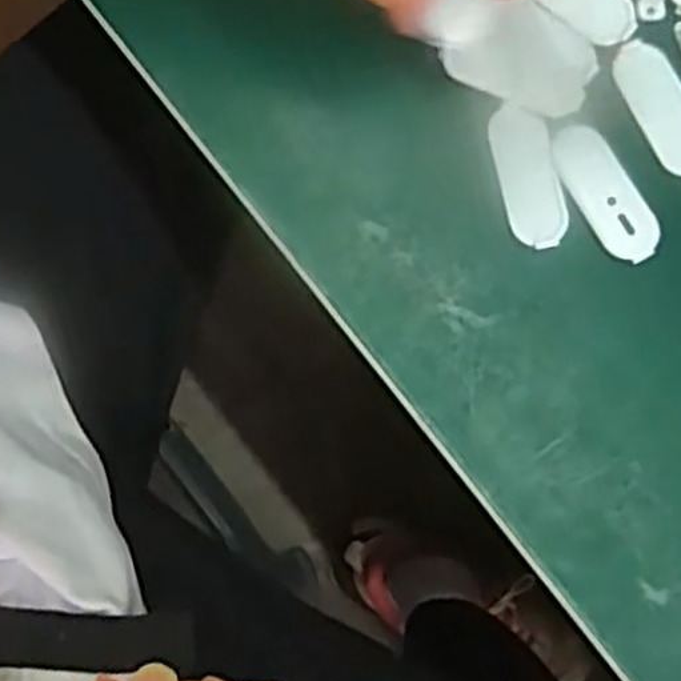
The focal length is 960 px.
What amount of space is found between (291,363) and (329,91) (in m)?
0.720

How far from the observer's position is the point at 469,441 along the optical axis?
12.26 inches

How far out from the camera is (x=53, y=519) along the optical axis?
41.9 centimetres

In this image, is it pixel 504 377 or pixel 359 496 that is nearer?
pixel 504 377

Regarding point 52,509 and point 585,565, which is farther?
point 52,509

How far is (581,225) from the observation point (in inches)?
12.39

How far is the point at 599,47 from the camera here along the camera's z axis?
320 millimetres

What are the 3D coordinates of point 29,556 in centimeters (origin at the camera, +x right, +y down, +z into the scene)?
(-12.8, 8.8, 41.1)

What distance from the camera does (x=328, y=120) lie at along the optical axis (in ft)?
1.055

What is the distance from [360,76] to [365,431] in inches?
29.11

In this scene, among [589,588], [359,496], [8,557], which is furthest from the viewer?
[359,496]

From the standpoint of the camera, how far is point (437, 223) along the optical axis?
0.316 metres

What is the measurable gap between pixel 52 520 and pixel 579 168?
26.1 cm

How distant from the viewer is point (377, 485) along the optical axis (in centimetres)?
104.0

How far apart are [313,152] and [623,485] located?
0.148 metres

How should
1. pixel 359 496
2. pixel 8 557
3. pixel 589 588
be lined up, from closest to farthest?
pixel 589 588 < pixel 8 557 < pixel 359 496

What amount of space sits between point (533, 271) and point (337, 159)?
7.5cm

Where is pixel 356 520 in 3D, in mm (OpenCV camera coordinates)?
(18, 191, 1048)

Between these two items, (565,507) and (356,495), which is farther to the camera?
(356,495)

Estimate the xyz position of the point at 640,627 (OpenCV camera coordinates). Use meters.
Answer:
(0.094, 0.089, 0.306)

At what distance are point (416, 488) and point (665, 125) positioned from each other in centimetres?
75.0

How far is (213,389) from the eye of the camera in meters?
1.049

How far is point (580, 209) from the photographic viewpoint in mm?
315
